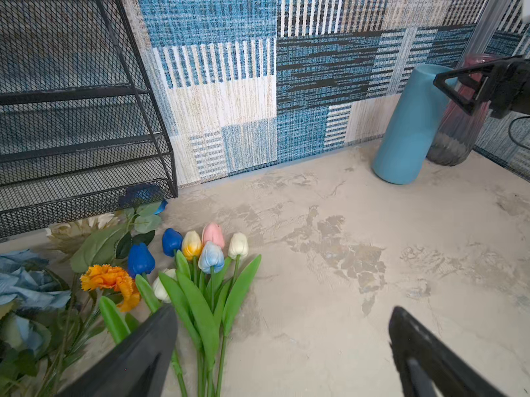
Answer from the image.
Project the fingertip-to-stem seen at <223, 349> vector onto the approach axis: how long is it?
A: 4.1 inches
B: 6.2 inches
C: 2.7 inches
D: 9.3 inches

A

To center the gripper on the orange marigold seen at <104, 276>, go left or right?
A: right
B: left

B

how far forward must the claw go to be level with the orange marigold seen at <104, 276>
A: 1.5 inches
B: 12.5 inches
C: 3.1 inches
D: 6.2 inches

D

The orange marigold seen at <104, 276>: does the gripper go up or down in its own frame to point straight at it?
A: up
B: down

B

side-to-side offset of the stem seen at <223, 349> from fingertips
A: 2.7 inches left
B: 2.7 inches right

A

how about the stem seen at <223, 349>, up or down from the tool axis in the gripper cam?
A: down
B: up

A

